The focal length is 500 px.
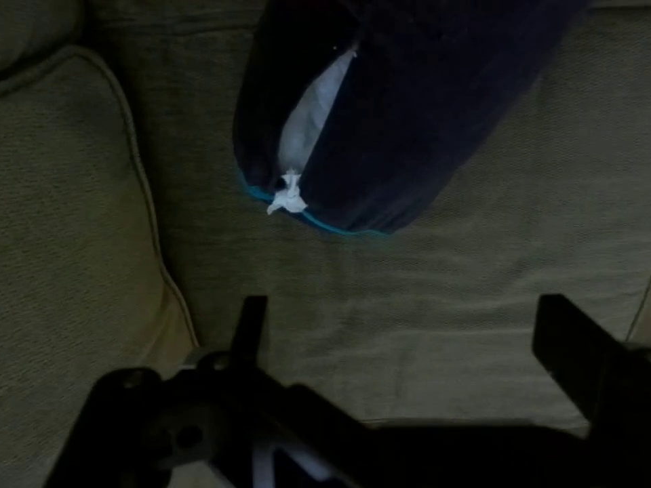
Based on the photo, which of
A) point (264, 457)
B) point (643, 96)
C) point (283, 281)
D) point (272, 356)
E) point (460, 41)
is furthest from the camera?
point (272, 356)

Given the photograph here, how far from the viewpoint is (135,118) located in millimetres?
436

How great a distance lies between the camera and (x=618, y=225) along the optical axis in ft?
1.741

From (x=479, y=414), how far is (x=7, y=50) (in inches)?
27.65

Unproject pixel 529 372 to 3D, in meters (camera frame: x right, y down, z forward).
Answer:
(0.271, 0.171, 0.668)

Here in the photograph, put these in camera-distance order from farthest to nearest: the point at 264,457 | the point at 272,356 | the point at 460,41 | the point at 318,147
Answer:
the point at 272,356 → the point at 318,147 → the point at 460,41 → the point at 264,457

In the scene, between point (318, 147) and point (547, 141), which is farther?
point (547, 141)

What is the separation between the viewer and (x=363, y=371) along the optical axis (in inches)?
25.47

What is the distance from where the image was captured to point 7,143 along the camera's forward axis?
29.8 cm

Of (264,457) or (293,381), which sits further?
(293,381)

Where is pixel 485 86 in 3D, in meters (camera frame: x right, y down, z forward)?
(0.091, -0.090, 0.287)

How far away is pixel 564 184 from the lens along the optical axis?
1.628 feet

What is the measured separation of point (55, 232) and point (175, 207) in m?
0.163

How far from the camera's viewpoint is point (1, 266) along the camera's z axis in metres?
0.298

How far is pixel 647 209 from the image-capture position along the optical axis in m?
0.522

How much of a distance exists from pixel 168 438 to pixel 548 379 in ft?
2.210

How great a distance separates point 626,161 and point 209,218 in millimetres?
409

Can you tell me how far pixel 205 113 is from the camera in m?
0.436

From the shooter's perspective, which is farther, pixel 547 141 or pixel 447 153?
pixel 547 141

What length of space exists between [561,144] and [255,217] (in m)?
0.299

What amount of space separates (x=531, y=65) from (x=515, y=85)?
13 mm

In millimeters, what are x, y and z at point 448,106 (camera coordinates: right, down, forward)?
(71, -80, 289)

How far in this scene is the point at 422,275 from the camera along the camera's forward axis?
0.555 metres
